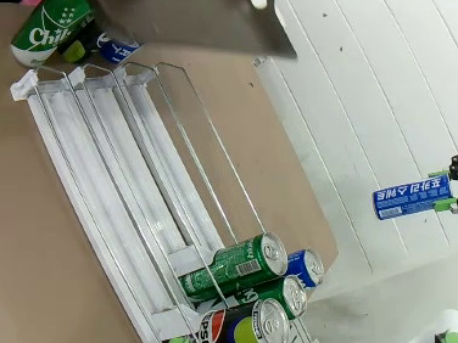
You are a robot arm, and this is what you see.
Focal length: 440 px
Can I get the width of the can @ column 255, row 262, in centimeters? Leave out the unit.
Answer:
4.9
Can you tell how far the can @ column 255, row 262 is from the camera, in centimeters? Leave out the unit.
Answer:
47.3
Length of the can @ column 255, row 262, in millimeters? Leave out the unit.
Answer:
132
